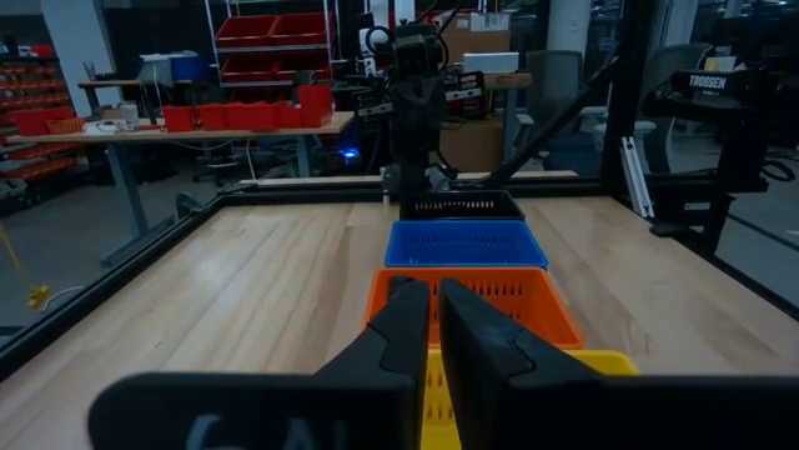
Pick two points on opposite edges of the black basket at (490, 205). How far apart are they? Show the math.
Physical span ≈ 14.7 cm
Opposite edges: (401, 205), (516, 205)
Span in pixels = 516 - 401 = 115 px
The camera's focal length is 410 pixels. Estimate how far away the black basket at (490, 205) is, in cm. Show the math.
Depth = focal length × physical span / span in pixels = 410 × 14.7 / 115 = 52.4 cm
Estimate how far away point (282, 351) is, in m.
0.372
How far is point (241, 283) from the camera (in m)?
0.501
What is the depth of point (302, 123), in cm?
207.4
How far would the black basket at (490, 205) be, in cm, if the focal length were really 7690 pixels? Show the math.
Depth = focal length × physical span / span in pixels = 7690 × 14.7 / 115 = 983.0 cm
